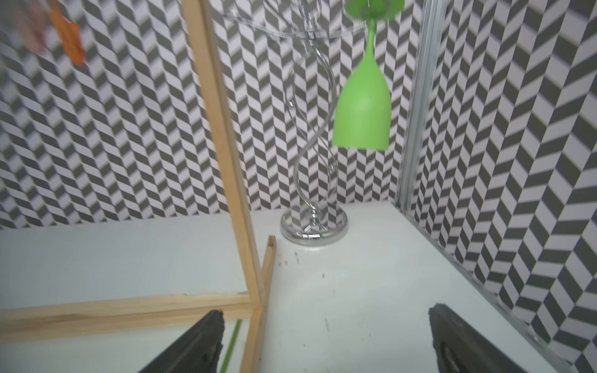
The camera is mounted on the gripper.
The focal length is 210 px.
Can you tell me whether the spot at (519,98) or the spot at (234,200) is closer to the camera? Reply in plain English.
Looking at the spot at (519,98) and the spot at (234,200), what sits nearer the lens is the spot at (234,200).
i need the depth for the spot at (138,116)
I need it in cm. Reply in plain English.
The camera sees the spot at (138,116) at a depth of 42.1 centimeters.
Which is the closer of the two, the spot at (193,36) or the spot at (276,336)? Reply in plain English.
Measured from the camera, the closer of the spot at (193,36) and the spot at (276,336) is the spot at (193,36).
